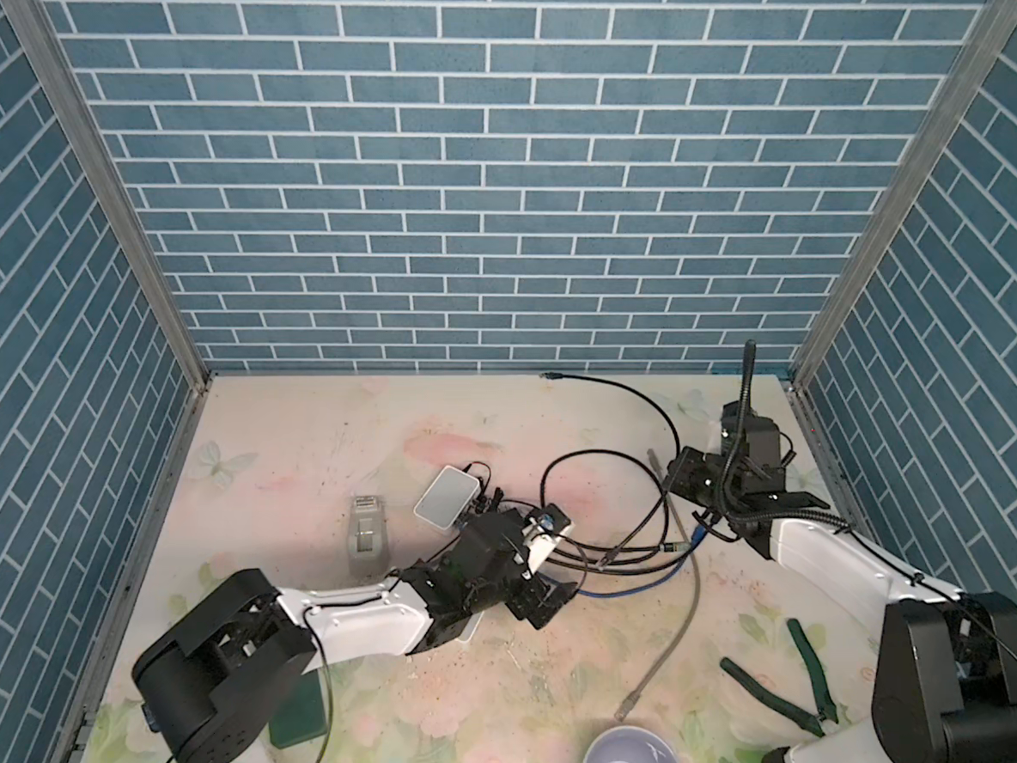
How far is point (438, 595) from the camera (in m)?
0.671
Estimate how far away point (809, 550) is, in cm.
60.5
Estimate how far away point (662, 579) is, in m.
0.963
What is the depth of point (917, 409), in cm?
95.5
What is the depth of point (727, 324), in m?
1.193
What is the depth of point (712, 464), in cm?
82.8
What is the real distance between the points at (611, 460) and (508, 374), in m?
0.284
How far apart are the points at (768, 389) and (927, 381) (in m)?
0.335
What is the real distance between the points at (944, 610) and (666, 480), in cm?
38.1
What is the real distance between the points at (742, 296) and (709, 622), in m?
0.579
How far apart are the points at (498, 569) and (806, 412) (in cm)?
86.4
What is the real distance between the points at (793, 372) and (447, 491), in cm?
75.7
